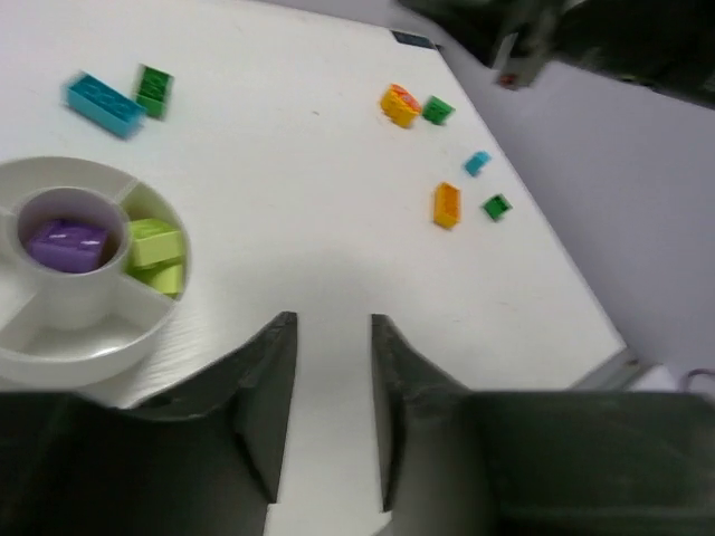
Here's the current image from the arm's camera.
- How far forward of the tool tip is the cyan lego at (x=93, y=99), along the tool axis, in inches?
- Along the tool axis, the cyan lego at (x=93, y=99) sits beyond the tool tip by 12.4 in.
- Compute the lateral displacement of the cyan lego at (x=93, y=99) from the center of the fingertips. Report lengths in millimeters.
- Measured sideways from the fingers, the position of the cyan lego at (x=93, y=99) is 246 mm left.
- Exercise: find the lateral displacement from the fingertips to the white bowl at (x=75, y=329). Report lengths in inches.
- The lateral shift required before the jaws line up with the white bowl at (x=75, y=329) is 7.8 in left.
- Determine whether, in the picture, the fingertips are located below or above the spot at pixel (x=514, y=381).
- In the picture, the fingertips are above the spot at pixel (x=514, y=381).
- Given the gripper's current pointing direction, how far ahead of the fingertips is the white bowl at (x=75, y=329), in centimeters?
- Only counting the approach direction, the white bowl at (x=75, y=329) is forward of the fingertip plane by 8.7 cm.
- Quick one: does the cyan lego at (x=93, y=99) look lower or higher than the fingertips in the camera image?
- In the camera image, the cyan lego at (x=93, y=99) appears higher than the fingertips.
